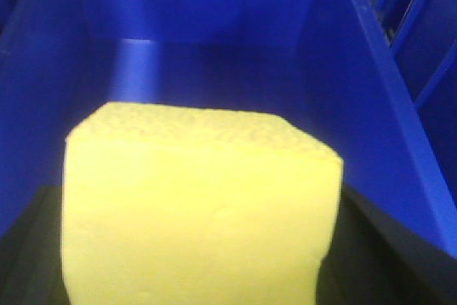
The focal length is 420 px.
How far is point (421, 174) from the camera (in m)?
0.304
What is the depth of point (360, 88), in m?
0.405
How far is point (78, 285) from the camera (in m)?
0.085
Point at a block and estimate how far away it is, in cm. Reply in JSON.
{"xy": [200, 215], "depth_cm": 8.2}
